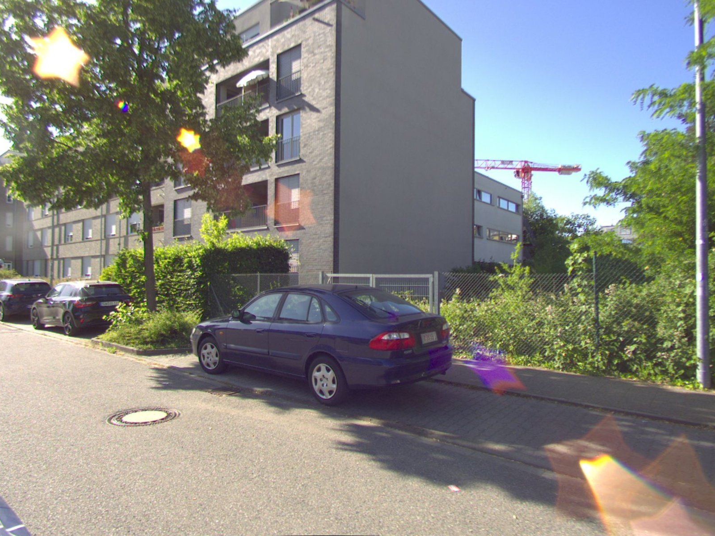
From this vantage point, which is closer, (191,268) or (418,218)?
(191,268)

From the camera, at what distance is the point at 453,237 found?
2730 centimetres

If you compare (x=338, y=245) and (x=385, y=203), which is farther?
(x=385, y=203)

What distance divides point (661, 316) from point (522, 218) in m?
39.0

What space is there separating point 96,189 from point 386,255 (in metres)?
13.2

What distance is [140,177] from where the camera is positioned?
1000 cm

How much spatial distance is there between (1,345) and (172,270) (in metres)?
5.68

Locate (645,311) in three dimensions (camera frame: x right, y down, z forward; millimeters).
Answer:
(4872, 719, 7846)

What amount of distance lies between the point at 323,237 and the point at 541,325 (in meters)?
11.7

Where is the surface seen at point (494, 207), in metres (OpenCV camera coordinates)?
(11.78, -5.11, 39.24)

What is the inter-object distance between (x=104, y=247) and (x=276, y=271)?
24253 mm

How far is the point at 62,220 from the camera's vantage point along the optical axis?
130 feet

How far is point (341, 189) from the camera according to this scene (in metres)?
19.1

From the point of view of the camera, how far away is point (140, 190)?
385 inches

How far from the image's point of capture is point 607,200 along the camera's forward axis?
33.5 feet

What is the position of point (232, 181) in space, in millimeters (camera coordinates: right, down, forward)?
(-2631, -1771, 9215)

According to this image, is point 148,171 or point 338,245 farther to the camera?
point 338,245

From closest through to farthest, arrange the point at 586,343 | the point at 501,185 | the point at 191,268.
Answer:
the point at 586,343
the point at 191,268
the point at 501,185

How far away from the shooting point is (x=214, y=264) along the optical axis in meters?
14.0

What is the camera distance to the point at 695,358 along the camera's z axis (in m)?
6.40

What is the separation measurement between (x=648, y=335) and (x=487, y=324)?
2.87m

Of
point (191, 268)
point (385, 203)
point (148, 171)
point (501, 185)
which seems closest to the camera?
point (148, 171)

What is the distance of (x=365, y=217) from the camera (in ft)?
66.7
